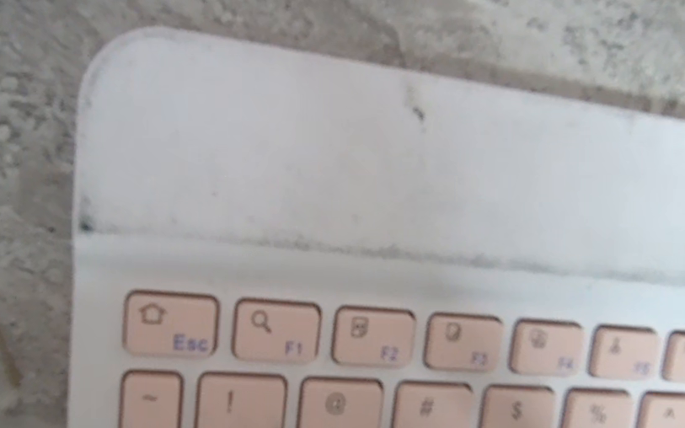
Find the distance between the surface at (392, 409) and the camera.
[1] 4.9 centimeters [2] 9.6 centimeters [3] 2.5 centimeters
[2]
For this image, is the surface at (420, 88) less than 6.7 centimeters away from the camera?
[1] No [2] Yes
[1]
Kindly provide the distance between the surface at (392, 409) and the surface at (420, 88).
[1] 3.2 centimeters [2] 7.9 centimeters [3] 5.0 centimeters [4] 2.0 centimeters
[3]
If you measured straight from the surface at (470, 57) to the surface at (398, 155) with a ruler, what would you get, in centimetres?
2.0 centimeters
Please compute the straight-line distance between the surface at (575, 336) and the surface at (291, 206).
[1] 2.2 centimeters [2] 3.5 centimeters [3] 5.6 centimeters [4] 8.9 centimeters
[3]
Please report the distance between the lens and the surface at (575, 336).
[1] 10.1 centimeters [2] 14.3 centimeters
[1]
